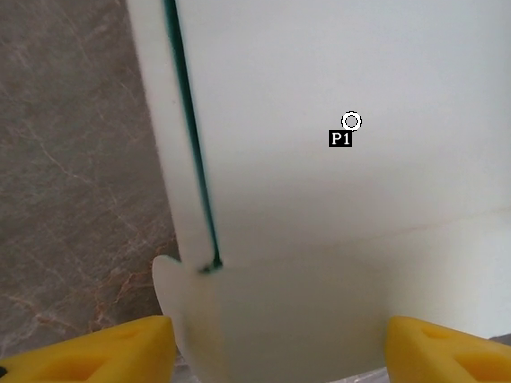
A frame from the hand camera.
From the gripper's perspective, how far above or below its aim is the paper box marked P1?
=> Up: 0.053 meters
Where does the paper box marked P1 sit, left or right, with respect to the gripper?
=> Right
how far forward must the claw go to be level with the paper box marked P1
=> About 0.013 meters
